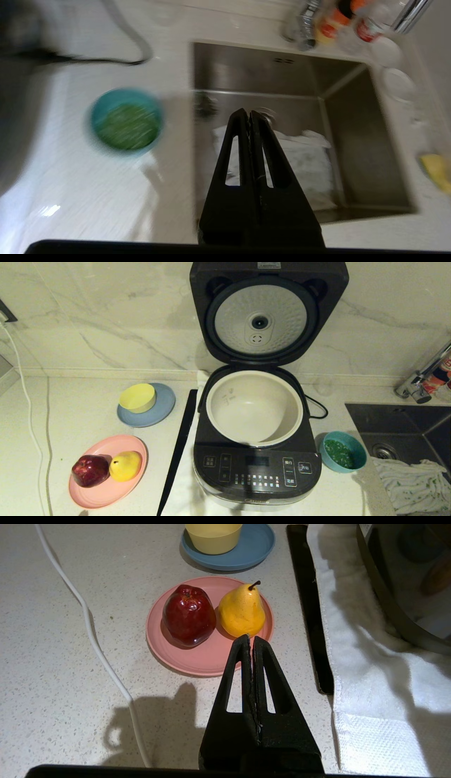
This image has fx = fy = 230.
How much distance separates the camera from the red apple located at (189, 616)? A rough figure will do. ~30 centimetres
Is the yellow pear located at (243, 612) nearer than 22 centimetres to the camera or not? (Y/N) N
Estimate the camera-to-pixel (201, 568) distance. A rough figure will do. ~47 centimetres
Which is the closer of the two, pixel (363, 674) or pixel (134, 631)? pixel (363, 674)
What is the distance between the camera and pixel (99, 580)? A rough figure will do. ~45 centimetres
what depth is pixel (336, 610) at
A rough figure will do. ~40 centimetres
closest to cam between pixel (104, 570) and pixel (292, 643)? pixel (292, 643)
